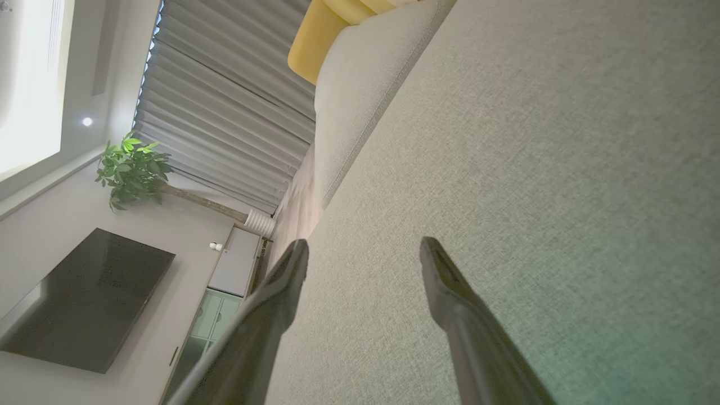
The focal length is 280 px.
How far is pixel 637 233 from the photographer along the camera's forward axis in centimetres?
10.4

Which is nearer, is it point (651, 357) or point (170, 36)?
point (651, 357)

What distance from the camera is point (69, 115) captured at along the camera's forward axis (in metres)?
2.725

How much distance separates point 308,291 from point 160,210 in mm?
3724

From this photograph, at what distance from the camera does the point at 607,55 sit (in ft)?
0.438

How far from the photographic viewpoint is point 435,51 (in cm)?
32.5

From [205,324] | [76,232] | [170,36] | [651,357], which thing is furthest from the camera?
[170,36]

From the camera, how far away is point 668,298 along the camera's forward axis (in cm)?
9.2

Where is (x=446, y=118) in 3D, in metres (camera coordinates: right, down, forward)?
(0.072, -0.090, 0.233)

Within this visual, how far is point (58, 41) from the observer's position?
217.1 cm

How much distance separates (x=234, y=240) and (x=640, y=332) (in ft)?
10.763

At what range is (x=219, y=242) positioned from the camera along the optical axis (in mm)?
3401

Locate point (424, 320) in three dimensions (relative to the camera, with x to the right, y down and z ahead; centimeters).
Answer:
(4.1, 6.1, 17.6)

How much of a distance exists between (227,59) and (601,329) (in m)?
4.077

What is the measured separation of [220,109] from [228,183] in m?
1.044

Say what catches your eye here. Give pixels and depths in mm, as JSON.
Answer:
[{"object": "dark television", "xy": [84, 298], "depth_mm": 2047}, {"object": "plant", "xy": [132, 168], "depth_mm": 2957}, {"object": "pleated curtain", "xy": [224, 124], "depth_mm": 3630}]

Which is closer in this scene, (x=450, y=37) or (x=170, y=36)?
(x=450, y=37)

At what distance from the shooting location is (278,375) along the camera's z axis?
34.5cm
